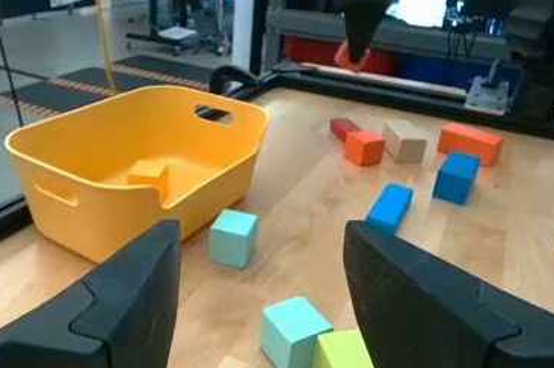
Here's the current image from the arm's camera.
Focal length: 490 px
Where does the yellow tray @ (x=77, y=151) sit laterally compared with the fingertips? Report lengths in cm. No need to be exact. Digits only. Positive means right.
-14
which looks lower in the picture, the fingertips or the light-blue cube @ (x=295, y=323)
the light-blue cube @ (x=295, y=323)
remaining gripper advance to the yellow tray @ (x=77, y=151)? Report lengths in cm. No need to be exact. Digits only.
32
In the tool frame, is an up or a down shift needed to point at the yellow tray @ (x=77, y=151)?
down
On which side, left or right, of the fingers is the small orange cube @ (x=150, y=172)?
left
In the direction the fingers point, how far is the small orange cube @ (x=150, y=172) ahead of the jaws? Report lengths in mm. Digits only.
357
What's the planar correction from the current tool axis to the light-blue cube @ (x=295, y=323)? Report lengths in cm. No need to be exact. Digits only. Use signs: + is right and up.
[3, -12]
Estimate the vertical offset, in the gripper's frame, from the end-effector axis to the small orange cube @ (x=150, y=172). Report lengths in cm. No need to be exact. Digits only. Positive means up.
-12
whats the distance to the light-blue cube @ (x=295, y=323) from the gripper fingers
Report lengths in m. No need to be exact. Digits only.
0.18
